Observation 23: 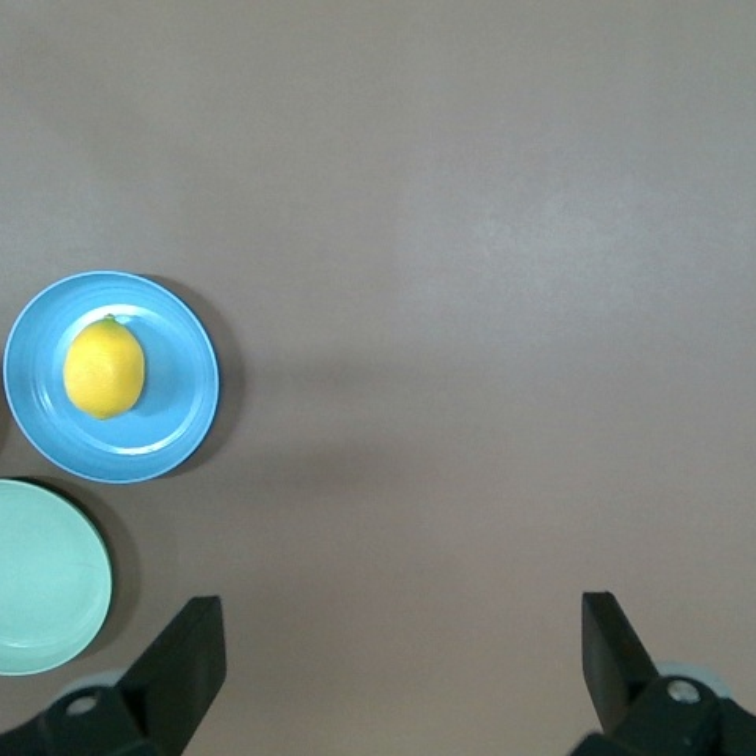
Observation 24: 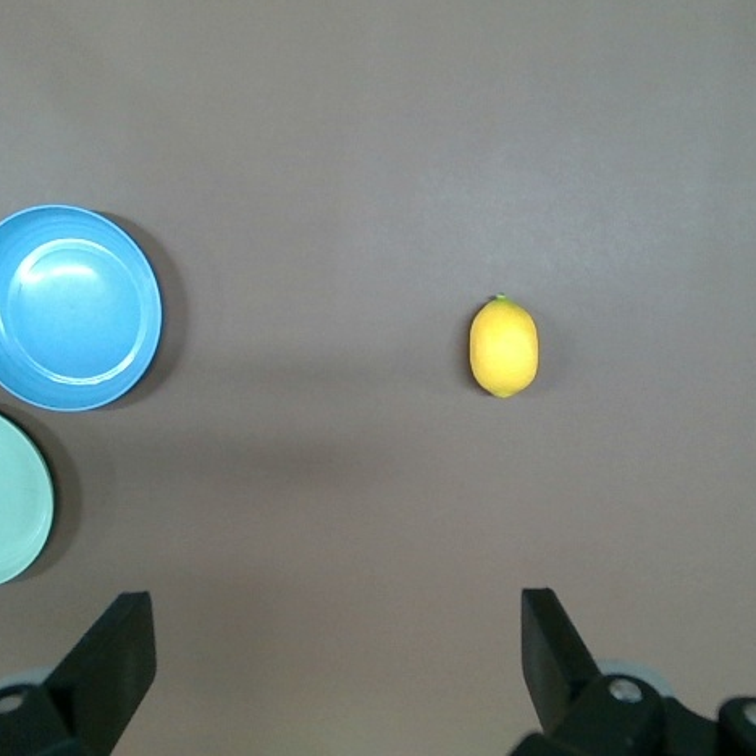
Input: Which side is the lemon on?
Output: Right
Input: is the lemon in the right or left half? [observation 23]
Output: Left
